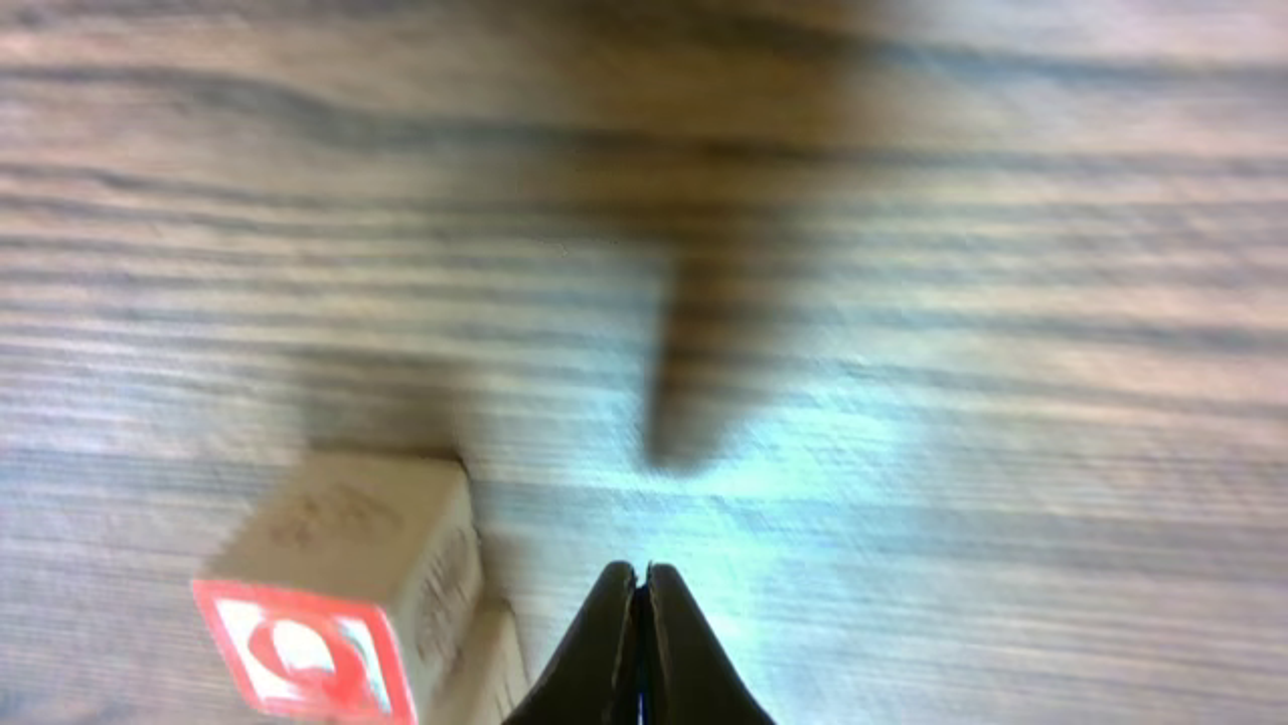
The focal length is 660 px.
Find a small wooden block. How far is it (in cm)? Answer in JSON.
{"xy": [337, 591], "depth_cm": 9.0}
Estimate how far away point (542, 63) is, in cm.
7.6
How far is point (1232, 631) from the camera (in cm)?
10.8
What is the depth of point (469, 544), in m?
0.116
